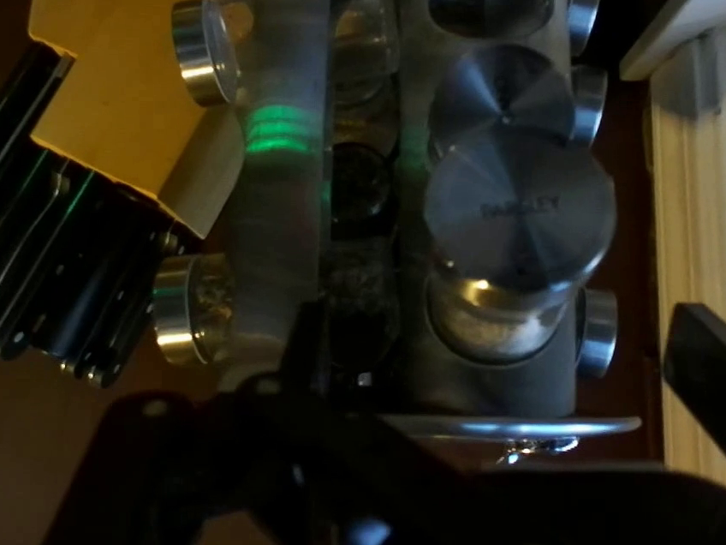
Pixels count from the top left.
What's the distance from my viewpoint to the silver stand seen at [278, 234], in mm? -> roughly 222 mm
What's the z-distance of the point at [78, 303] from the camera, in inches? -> roughly 14.8 in
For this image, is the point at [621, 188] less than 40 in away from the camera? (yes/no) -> yes
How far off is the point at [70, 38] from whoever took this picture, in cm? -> roughly 39.7 cm
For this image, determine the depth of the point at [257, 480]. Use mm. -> roughly 118 mm
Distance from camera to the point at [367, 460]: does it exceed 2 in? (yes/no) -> yes
